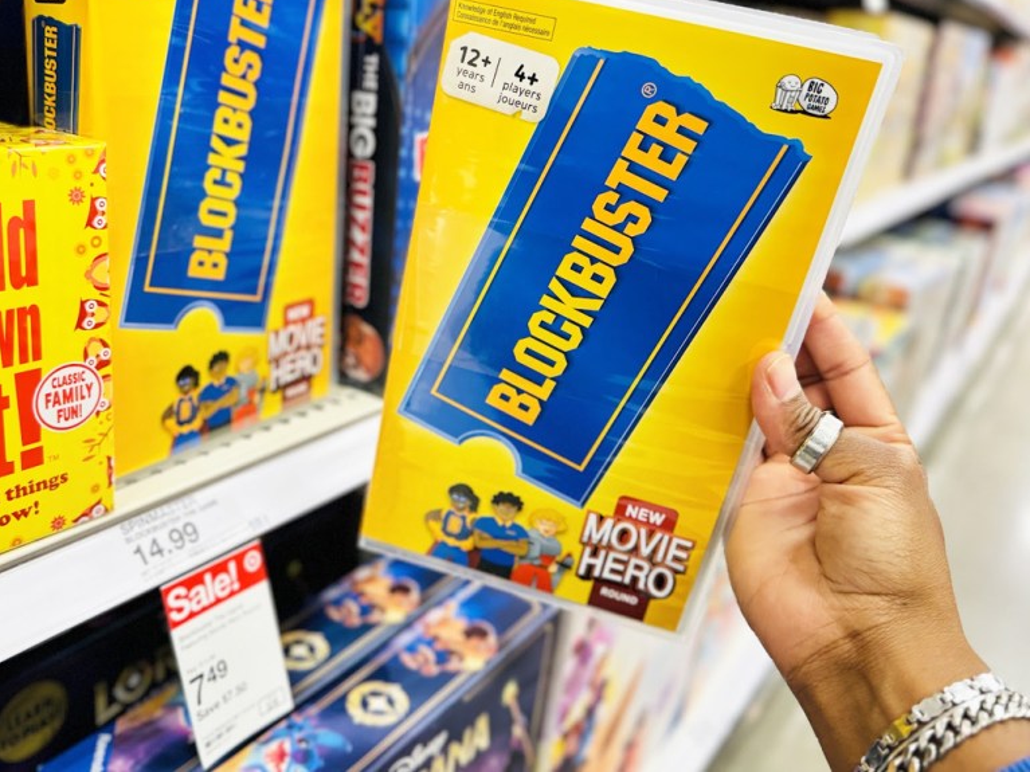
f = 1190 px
the price tag at (184, 535) depth ... 49.8cm
lens-to-point (927, 610) distance ... 49.0cm
point (485, 375) depth estimate ... 49.2cm
point (485, 375) to the price tag at (184, 535) straight line ... 14.2cm
point (505, 446) depth from viewpoint ... 49.9cm
